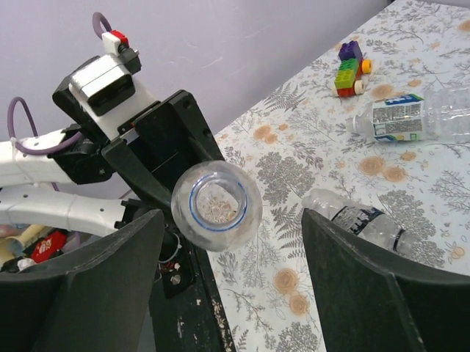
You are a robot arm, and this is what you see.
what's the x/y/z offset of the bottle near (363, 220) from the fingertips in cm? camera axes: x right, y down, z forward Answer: (17.0, 3.5, 23.1)
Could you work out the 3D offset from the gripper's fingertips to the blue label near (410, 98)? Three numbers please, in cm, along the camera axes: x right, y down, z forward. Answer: (26.7, -14.2, 28.5)
